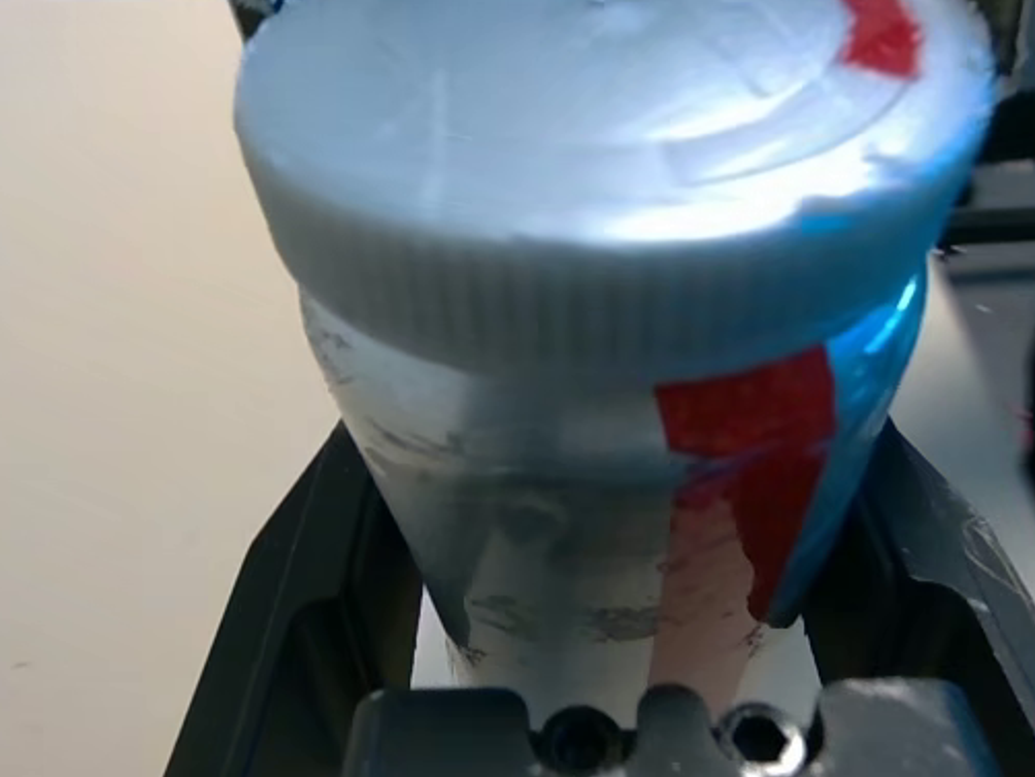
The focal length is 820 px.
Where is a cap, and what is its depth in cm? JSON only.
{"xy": [631, 126], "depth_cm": 5.6}
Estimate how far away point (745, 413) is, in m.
0.060
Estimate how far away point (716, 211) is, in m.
0.050
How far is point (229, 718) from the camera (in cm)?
6.8
